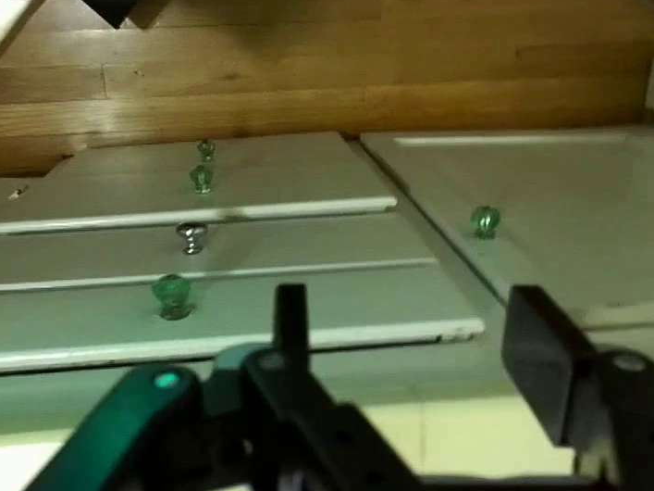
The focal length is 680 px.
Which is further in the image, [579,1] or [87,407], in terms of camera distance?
[579,1]

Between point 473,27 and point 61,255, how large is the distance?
850 mm

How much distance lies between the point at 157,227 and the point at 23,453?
37.5 centimetres

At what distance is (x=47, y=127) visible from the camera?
1168mm

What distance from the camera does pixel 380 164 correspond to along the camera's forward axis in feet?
3.435

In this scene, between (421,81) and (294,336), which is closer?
(294,336)

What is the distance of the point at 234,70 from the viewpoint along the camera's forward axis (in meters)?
1.174

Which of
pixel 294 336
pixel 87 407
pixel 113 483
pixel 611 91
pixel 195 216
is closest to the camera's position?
pixel 113 483

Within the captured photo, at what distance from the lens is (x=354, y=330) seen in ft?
1.581

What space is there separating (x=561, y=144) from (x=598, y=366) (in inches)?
42.05

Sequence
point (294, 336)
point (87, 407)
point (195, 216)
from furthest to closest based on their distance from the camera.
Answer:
point (195, 216) → point (87, 407) → point (294, 336)

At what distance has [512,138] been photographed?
45.88 inches

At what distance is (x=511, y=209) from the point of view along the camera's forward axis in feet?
2.591

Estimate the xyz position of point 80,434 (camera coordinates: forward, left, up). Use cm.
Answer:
(10.0, 3.7, -2.9)

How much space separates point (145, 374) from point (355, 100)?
1140 mm

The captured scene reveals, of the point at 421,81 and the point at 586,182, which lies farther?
the point at 421,81

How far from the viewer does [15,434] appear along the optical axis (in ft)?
1.203

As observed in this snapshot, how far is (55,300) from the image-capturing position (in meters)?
0.542

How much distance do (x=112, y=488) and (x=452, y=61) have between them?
1.209 m

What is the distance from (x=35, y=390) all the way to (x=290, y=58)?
87.4 cm

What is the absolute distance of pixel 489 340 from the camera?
474mm

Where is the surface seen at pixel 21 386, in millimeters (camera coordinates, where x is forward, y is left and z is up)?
(425, 197, -91)

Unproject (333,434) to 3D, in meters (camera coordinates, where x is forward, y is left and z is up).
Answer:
(0.095, -0.001, -0.027)
